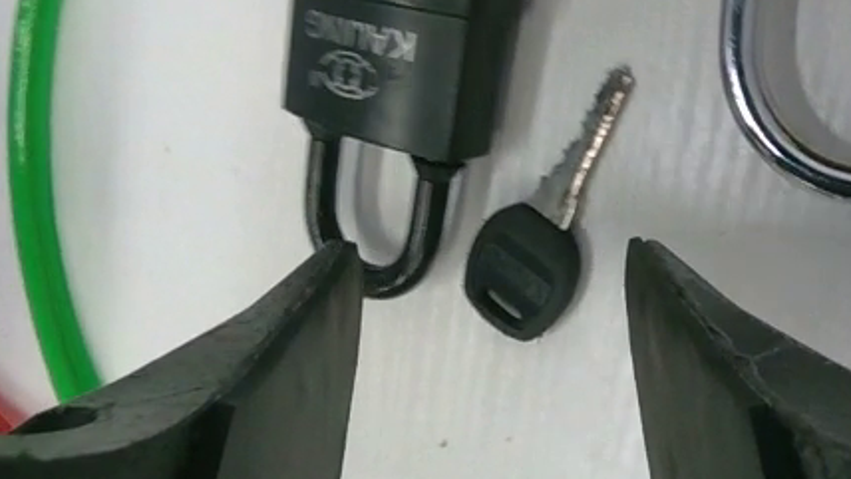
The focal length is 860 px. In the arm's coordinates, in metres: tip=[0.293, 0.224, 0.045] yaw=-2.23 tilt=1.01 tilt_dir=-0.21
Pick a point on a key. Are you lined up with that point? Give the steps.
Key: at (527, 257)
Spot straight below the gripper: (603, 234)
Offset right in the image ≈ -0.015 m
Offset up in the image ≈ -0.005 m
Image right, in the arm's axes = (cos(yaw), sin(yaw)) = (cos(-2.23), sin(-2.23)) = (-0.612, -0.790)
Image up, in the arm's axes = (-sin(yaw), cos(yaw)) = (0.790, -0.612)
Move = offset right * image right + offset up * image up = -0.015 * (-0.612, -0.790) + (-0.005) * (0.790, -0.612) = (0.005, 0.015) m
Goal = tip + move = (0.293, 0.224) + (0.005, 0.015) = (0.298, 0.239) m
Length of the move = sqrt(0.005^2 + 0.015^2) = 0.016 m
Lined up (within 0.02 m)? 0.016 < 0.02, so yes
